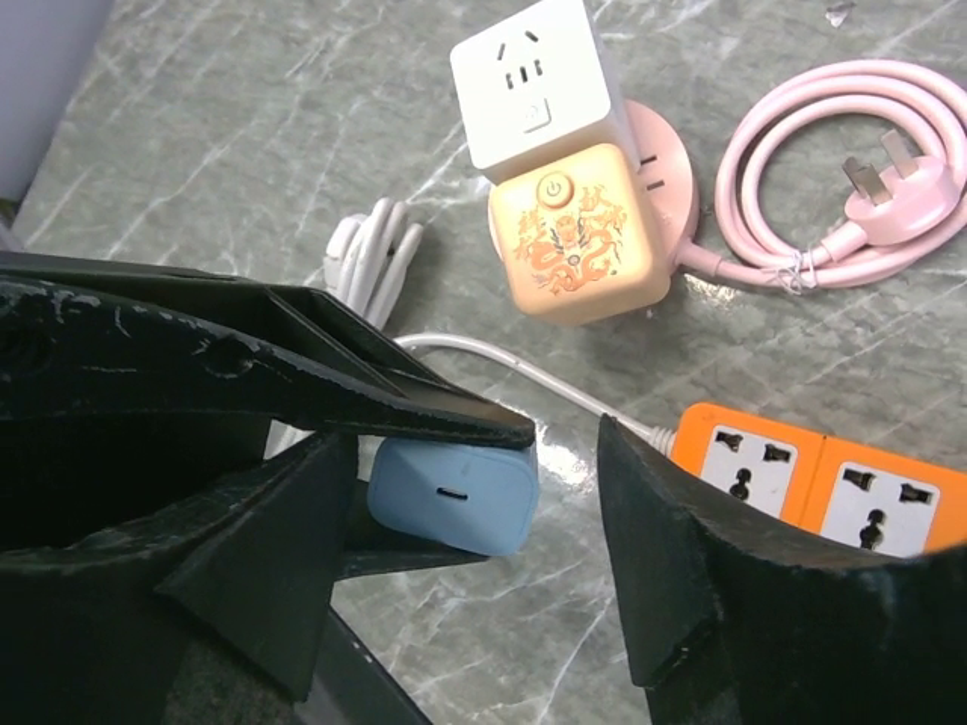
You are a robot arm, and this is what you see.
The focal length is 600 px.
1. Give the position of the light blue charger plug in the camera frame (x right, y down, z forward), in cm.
-0.8, 3.5, 15.2
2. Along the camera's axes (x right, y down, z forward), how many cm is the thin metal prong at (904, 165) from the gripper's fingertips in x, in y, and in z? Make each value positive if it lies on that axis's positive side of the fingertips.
16.7, -9.5, 8.3
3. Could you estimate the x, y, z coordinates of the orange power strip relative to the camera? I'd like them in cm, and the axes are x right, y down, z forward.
14.4, 5.4, 22.9
